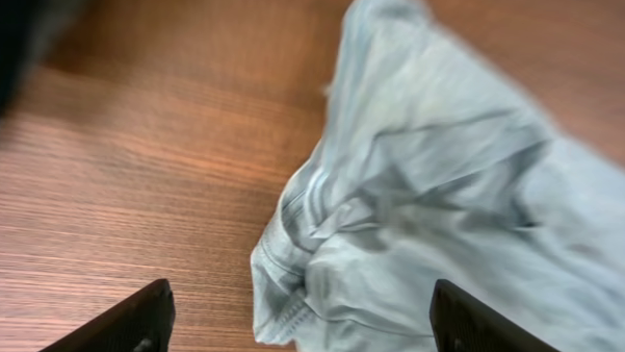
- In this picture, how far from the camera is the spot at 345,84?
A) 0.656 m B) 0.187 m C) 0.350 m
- B)
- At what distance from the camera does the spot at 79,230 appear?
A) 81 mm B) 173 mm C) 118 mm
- B)
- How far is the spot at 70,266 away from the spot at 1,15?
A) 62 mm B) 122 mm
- B)
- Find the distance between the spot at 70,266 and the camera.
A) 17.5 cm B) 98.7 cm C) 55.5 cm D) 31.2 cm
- A)
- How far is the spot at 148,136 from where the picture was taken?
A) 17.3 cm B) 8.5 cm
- A)
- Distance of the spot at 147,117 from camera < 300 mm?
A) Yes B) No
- A)
